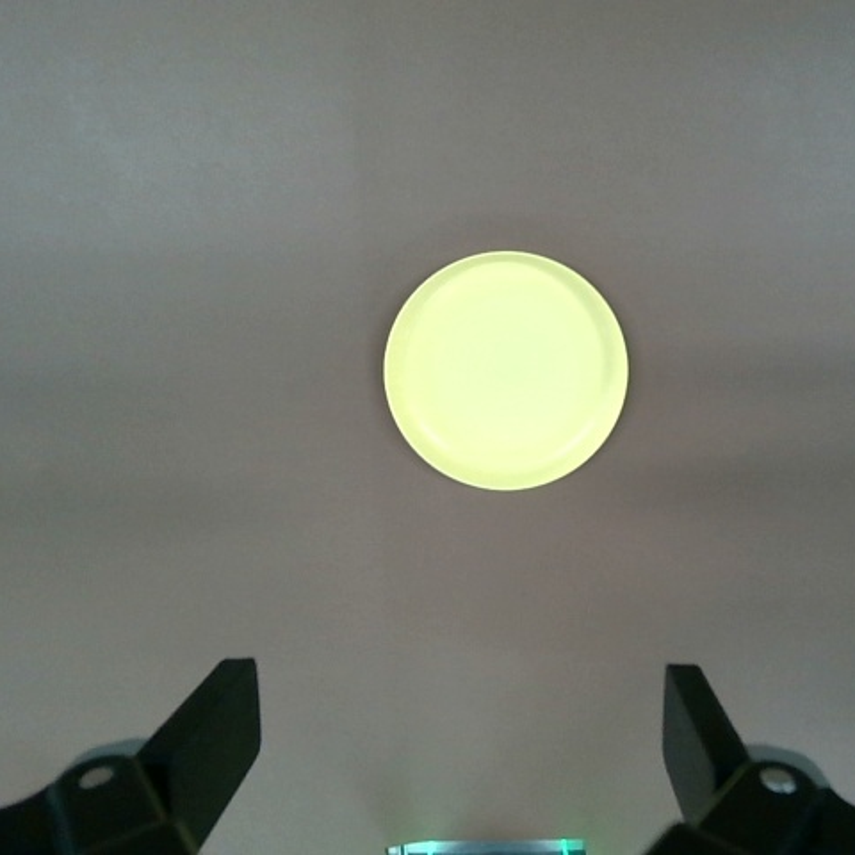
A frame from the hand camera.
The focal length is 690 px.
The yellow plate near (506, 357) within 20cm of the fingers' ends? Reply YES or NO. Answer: NO
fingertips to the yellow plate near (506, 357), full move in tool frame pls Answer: 0.9cm right, 7.3cm up, 38.4cm forward
